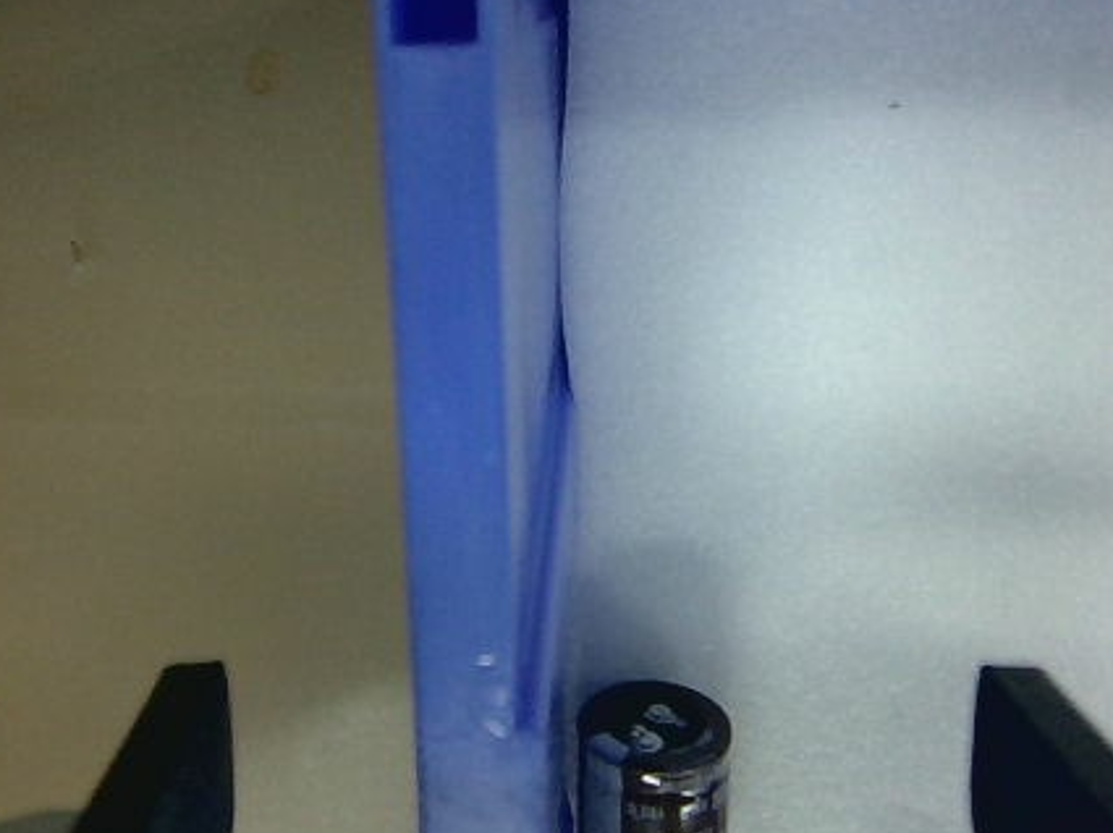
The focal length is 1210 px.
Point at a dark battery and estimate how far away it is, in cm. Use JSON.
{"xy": [653, 802], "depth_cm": 23.2}
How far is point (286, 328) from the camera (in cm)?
26.7
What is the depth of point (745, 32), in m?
0.23
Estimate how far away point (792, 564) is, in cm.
24.9
